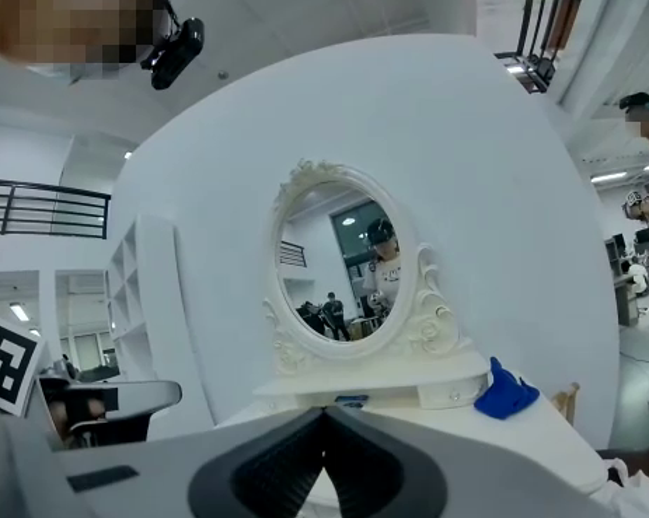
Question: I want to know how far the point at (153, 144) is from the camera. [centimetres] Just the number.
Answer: 174.2

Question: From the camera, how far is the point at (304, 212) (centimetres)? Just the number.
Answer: 79.9

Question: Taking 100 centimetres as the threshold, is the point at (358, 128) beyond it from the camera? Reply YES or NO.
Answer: NO

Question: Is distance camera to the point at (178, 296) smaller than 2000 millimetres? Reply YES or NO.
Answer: YES

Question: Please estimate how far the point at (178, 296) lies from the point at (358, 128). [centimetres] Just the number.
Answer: 126.2

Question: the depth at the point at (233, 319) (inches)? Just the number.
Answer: 36.1

